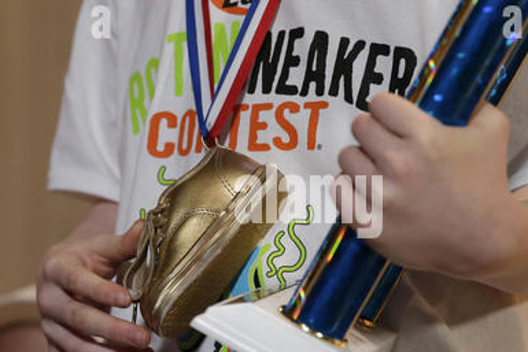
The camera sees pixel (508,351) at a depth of 60.1cm.
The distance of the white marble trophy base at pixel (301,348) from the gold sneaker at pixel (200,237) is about 10.8cm.
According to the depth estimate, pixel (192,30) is 67.8cm from the camera.
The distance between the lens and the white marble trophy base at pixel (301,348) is 52.6cm.
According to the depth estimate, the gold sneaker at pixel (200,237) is 59.8cm from the camera.
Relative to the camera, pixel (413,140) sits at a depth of 50.3cm.
